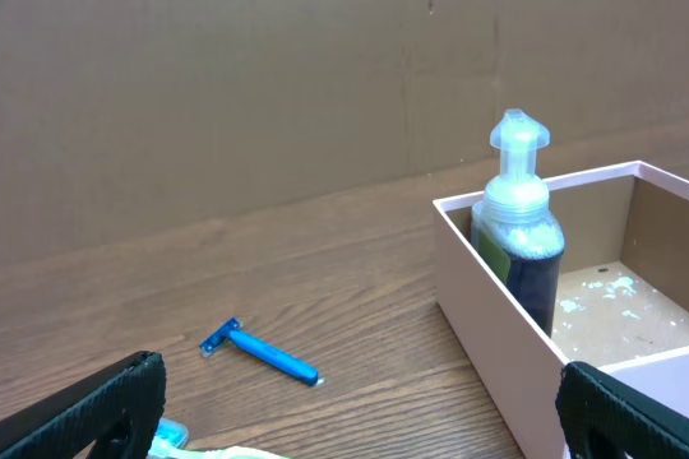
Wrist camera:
<question>Which way must the bottle at (518,237) move to reach the blue razor at (258,348), left or right?</question>
<answer>Left.</answer>
<question>In the image, is the bottle at (518,237) down or up with respect to the blue razor at (258,348)?</question>
<answer>Up.</answer>
